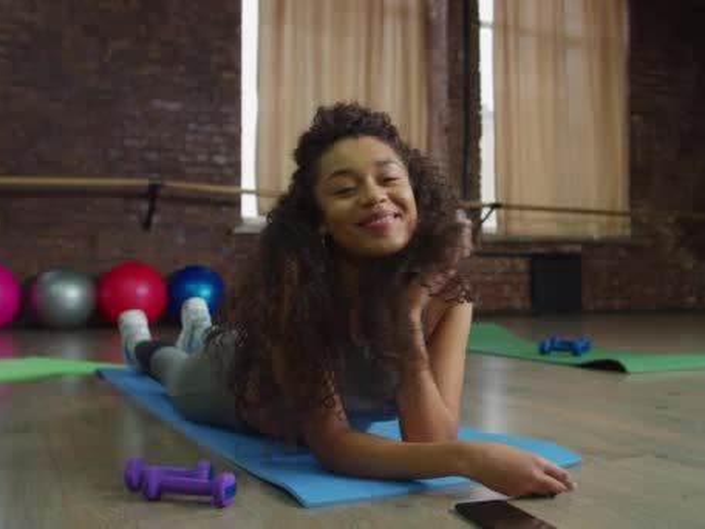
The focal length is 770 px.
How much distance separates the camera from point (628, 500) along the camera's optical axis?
1.14 meters

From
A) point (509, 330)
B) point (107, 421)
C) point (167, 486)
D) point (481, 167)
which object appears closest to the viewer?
point (167, 486)

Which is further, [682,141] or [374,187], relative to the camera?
[682,141]

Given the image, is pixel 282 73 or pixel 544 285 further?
pixel 544 285

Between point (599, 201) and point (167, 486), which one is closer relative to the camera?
point (167, 486)

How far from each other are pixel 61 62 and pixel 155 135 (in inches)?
26.6

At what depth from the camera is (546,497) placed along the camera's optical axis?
1135 mm

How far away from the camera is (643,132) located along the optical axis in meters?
6.53

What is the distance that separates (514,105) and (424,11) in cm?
98

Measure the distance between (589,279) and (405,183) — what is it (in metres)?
5.32

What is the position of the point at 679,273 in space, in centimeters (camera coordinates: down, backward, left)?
(7, -672, -285)

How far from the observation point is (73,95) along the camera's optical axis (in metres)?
4.64

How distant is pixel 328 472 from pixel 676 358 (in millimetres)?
2025

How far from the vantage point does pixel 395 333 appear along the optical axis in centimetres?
123

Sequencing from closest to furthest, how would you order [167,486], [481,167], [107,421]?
[167,486]
[107,421]
[481,167]

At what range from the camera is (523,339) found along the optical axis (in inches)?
152

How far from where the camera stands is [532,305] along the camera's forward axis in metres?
6.05

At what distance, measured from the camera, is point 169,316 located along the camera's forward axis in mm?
4657

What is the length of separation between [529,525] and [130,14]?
4519mm

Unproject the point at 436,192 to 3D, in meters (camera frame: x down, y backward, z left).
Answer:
(-0.13, -1.36, -0.15)

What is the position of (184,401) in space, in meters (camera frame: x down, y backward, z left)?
(0.31, -1.74, 0.37)

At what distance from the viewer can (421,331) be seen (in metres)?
1.26

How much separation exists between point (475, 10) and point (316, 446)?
5108mm
